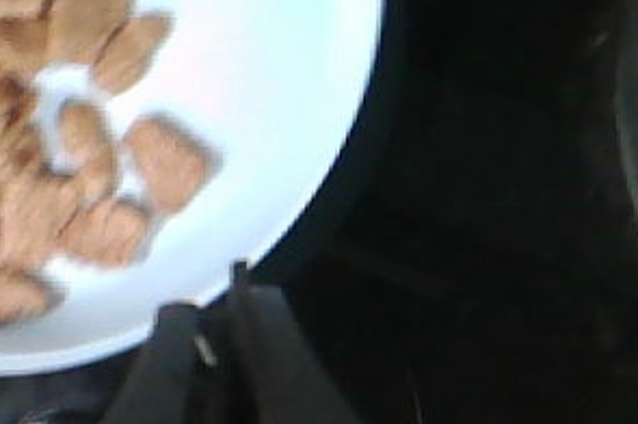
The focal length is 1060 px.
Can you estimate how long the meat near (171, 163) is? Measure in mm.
23mm
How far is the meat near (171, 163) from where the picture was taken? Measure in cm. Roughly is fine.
26cm
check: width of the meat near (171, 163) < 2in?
yes
